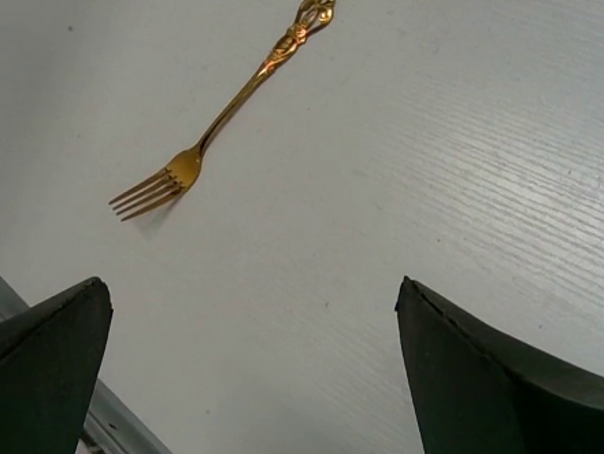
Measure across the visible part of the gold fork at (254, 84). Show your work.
Real size ≈ 20.4 cm
Opposite edges: (125, 220), (335, 1)
Size in the image = sqrt((335 - 125)^2 + (220 - 1)^2) = 303 px
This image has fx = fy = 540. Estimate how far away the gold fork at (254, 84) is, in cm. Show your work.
Depth = focal length * real size / size in the image = 540 * 20.4 / 303 = 36.4 cm
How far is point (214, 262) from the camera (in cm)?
35.0
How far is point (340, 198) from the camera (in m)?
0.318
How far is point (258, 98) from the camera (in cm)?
35.9
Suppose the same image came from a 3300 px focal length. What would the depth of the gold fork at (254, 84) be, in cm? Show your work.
Depth = focal length * real size / size in the image = 3300 * 20.4 / 303 = 222.2 cm
